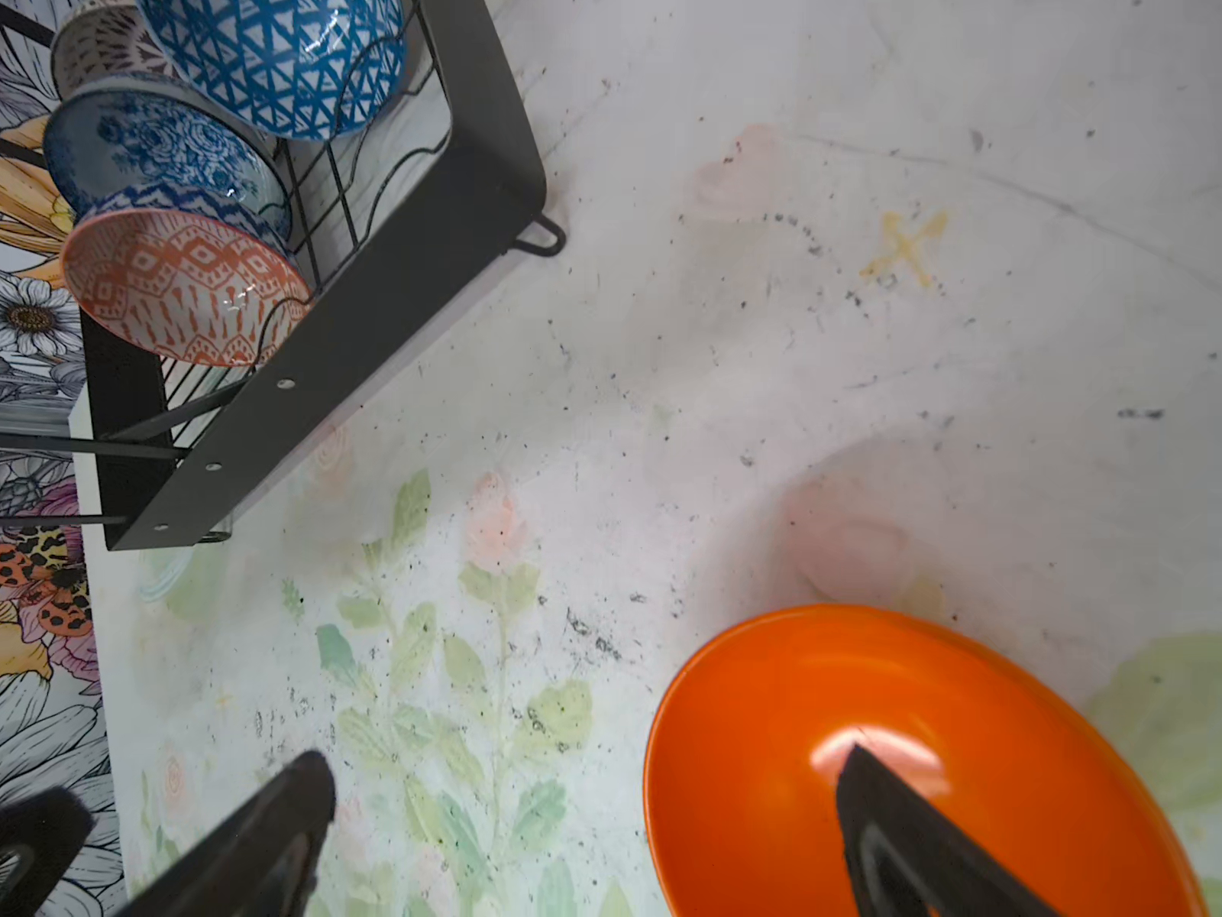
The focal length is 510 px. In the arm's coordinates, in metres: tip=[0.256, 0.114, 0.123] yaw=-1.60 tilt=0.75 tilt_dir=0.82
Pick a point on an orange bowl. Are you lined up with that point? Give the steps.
Orange bowl: at (818, 679)
Spot straight below the gripper: (697, 678)
Offset right in the image ≈ 0.027 m
Offset up in the image ≈ -0.003 m
Image right, in the arm's axes = (cos(yaw), sin(yaw)) = (cos(-1.60), sin(-1.60)) = (-0.029, -1.000)
Image up, in the arm's axes = (-sin(yaw), cos(yaw)) = (1.000, -0.029)
Move = offset right * image right + offset up * image up = 0.027 * (-0.029, -1.000) + (-0.003) * (1.000, -0.029) = (-0.004, -0.027) m
Target = tip + move = (0.256, 0.114) + (-0.004, -0.027) = (0.252, 0.087) m
Distance to move = sqrt((-0.004)^2 + (-0.027)^2) = 0.027 m
Lined up (within 0.02 m)? 0.027 >= 0.02, so no
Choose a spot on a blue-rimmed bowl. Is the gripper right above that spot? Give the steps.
Blue-rimmed bowl: at (135, 128)
Spot straight below the gripper: (697, 678)
Offset right in the image ≈ -0.343 m
Offset up in the image ≈ 0.255 m
Image right, in the arm's axes = (cos(yaw), sin(yaw)) = (cos(-1.60), sin(-1.60)) = (-0.029, -1.000)
Image up, in the arm's axes = (-sin(yaw), cos(yaw)) = (1.000, -0.029)
Move = offset right * image right + offset up * image up = -0.343 * (-0.029, -1.000) + 0.255 * (1.000, -0.029) = (0.265, 0.336) m
Target = tip + move = (0.256, 0.114) + (0.265, 0.336) = (0.521, 0.450) m
Distance to move = sqrt(0.265^2 + 0.336^2) = 0.428 m
Lined up (within 0.02 m)? 0.428 >= 0.02, so no
